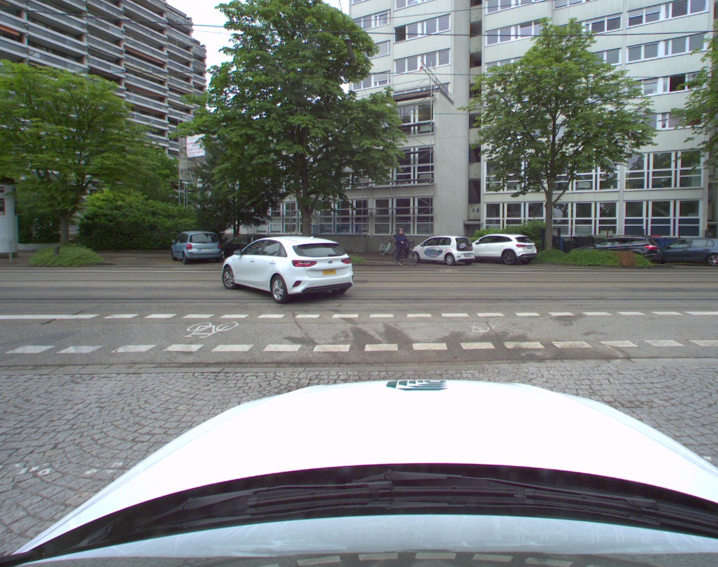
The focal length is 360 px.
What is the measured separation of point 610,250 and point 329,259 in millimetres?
15718

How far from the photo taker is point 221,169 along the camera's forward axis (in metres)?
19.4

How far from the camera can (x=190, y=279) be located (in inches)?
518

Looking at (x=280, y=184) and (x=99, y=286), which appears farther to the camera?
(x=280, y=184)

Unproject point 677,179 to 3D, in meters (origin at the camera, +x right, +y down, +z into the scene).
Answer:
(24.19, -7.66, 23.89)

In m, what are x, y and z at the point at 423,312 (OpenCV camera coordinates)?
(1.35, 0.57, 7.42)

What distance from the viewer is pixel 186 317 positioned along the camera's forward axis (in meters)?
7.63

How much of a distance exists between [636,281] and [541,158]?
27.5ft

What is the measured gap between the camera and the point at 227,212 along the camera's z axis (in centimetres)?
2408

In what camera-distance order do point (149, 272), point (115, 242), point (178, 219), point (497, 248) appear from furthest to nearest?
point (178, 219)
point (115, 242)
point (497, 248)
point (149, 272)

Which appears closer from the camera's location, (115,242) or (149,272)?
(149,272)

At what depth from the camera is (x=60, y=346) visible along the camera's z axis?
619 centimetres

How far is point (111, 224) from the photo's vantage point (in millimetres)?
26178

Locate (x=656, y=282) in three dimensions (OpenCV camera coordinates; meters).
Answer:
(9.39, 0.04, 10.38)

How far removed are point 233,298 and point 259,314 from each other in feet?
6.05

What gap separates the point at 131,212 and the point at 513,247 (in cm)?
2600

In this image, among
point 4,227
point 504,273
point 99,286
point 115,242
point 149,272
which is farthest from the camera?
point 115,242

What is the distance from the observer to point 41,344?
635cm

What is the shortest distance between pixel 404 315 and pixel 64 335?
5602 millimetres

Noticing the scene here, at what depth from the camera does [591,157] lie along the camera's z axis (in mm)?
15432

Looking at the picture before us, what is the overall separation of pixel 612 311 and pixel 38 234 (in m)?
33.5

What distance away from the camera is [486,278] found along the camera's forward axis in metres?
12.0

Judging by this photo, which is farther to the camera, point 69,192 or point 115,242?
point 115,242
